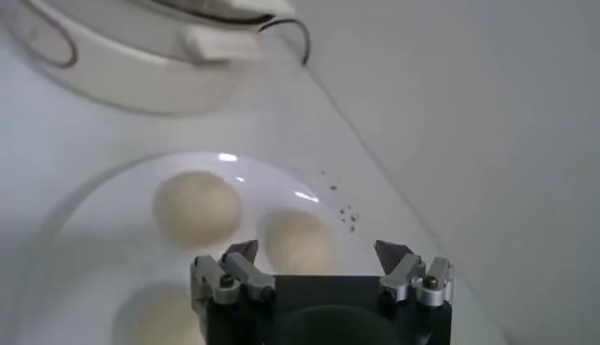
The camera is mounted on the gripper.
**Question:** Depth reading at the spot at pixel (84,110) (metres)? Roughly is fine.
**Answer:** 0.32

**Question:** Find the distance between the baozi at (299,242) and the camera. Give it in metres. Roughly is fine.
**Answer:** 0.36

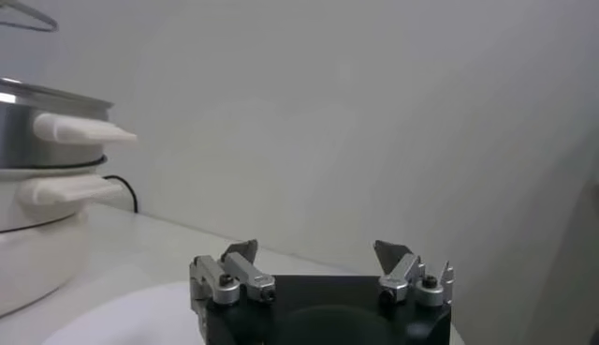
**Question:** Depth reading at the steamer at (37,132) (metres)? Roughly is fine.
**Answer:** 0.26

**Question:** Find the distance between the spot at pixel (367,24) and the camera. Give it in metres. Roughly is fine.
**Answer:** 0.56

